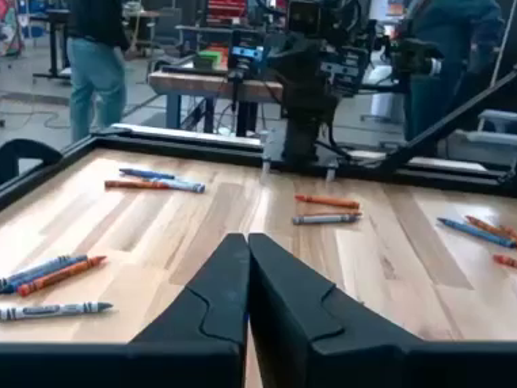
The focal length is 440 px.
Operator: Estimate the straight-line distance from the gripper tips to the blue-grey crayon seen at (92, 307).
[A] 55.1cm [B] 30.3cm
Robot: B
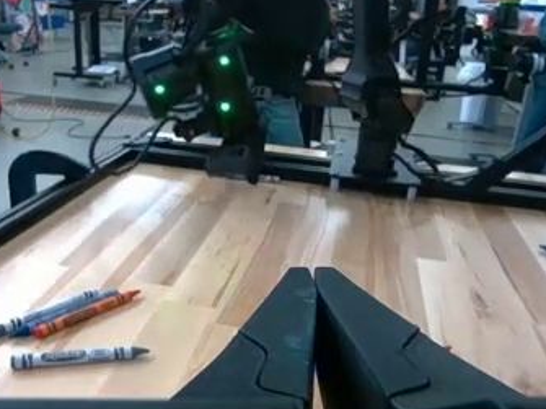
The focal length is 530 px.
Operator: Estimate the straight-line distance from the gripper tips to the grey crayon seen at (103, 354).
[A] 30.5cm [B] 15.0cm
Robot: A
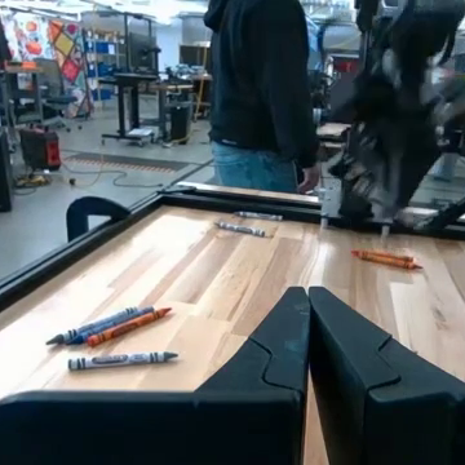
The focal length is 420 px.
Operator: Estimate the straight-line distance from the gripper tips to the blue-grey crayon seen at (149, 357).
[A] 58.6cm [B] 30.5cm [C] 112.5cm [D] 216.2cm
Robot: B
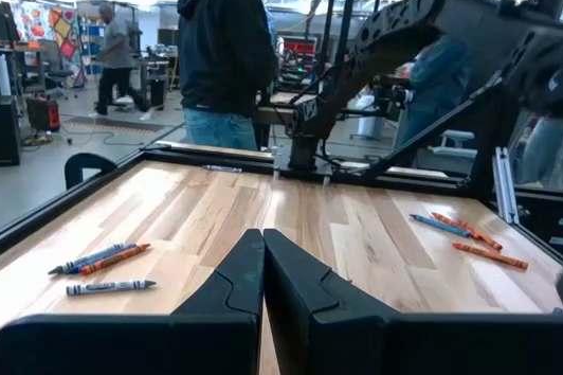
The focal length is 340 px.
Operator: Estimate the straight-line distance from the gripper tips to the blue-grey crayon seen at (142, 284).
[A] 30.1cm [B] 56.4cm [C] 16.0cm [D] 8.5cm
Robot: A
